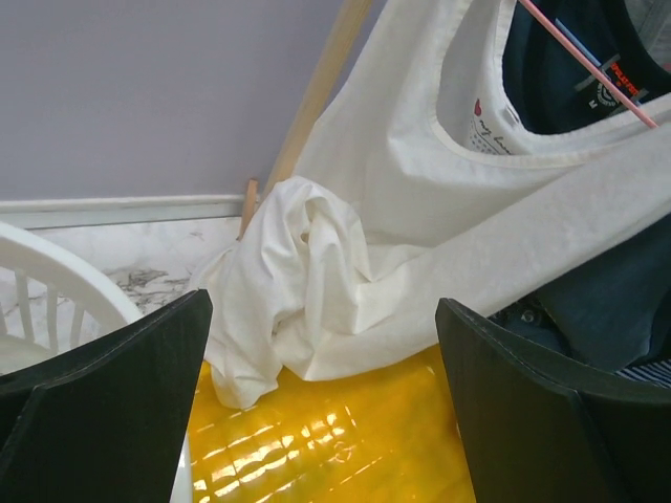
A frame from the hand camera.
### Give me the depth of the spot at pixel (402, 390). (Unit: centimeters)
Looks like 50.8 cm.

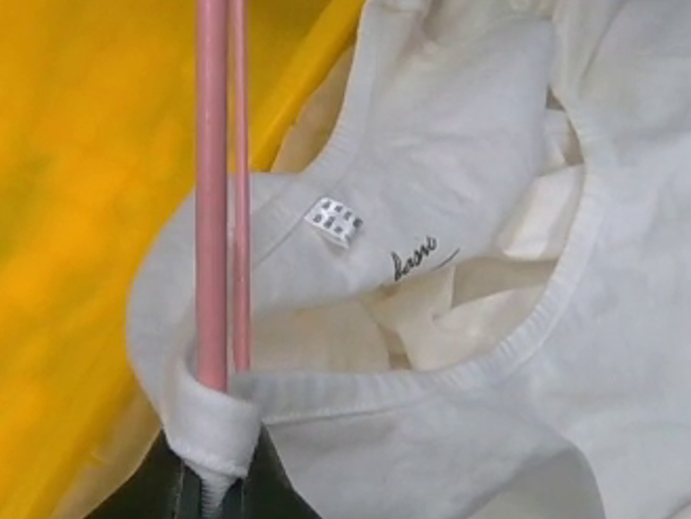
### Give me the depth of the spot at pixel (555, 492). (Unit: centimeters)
Looks like 25.0 cm.

